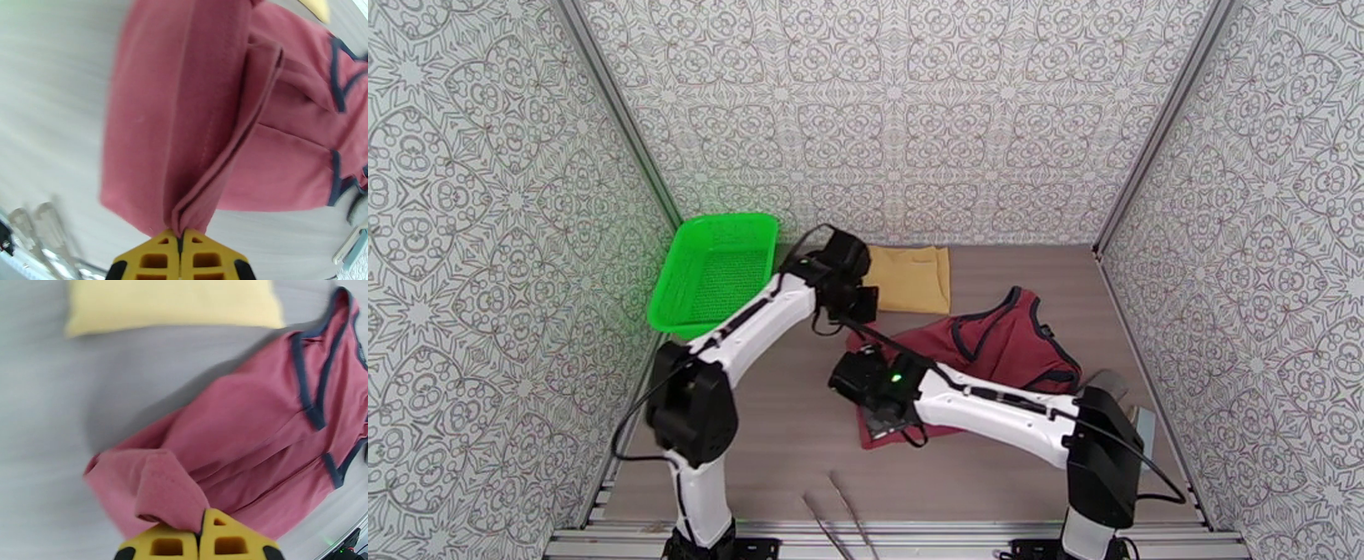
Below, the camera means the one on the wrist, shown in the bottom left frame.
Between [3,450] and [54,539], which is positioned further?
[54,539]

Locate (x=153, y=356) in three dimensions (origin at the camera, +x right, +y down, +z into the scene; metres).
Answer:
(-0.030, -0.063, 0.223)

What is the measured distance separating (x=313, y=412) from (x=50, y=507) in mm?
340

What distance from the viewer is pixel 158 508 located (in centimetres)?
7.3

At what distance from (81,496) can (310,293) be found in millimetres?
427

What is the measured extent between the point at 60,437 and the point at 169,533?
0.18 meters

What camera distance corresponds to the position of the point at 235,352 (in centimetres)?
25.0

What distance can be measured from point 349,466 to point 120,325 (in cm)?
45.1

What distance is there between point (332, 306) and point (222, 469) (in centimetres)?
33.6

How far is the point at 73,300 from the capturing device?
0.19 meters

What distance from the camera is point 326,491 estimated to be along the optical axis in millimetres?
300

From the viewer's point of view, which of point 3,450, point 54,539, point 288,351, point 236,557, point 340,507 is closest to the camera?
point 236,557

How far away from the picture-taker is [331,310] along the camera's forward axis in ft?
0.97

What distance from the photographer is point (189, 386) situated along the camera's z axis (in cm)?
23.8

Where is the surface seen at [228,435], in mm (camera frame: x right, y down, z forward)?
(47, 16, 238)

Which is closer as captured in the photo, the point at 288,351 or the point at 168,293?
the point at 168,293

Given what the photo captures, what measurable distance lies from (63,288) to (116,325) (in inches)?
3.53

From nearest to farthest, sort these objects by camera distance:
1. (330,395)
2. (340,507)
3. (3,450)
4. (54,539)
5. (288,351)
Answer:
(3,450) < (54,539) < (288,351) < (330,395) < (340,507)

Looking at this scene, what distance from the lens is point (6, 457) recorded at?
0.18m

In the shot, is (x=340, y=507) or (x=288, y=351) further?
(x=340, y=507)

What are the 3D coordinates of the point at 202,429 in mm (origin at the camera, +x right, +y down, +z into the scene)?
(18, 9, 228)

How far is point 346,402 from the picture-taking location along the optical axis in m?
0.31

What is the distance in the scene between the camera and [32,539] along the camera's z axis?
0.19 m
